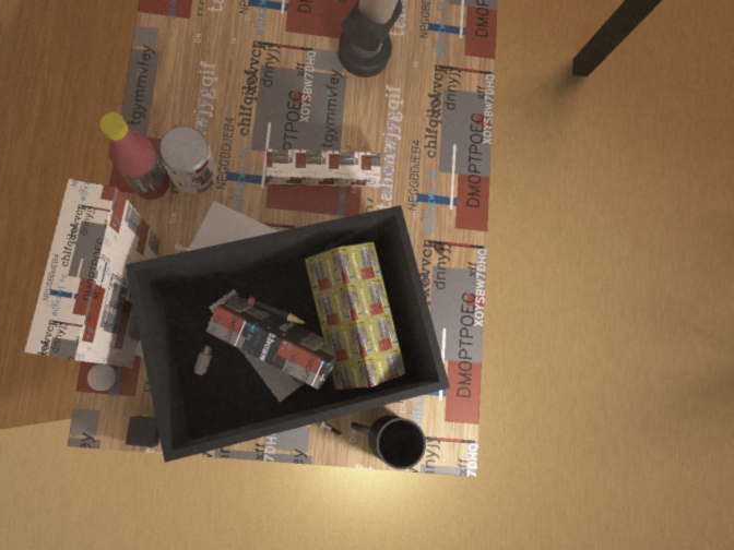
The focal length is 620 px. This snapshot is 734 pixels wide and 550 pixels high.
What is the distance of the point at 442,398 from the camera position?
39.64 inches

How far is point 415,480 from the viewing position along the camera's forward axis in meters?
1.886

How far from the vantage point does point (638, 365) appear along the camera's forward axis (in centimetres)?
204.1

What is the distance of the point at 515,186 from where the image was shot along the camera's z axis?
2095 mm

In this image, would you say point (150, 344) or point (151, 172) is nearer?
point (150, 344)

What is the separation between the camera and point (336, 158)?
1014mm

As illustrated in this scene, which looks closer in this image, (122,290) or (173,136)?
(122,290)

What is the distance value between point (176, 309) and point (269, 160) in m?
0.278

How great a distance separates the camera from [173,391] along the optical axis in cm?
88.4

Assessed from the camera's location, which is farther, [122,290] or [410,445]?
[410,445]

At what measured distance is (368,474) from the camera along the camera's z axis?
187.1 centimetres

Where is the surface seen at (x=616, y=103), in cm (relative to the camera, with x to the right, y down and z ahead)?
(86.7, -59.8, 219.9)

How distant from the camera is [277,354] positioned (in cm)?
83.5

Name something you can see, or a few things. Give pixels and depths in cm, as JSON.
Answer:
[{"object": "box", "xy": [355, 315], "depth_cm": 84.0}, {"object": "marker", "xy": [273, 310], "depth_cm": 90.4}, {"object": "plug", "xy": [203, 360], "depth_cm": 94.8}]

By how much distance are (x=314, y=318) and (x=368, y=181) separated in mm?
241

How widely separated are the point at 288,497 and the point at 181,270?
1.161 meters

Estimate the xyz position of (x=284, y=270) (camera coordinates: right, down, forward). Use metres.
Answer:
(-0.134, -0.008, 1.007)

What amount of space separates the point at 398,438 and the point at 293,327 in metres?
0.251
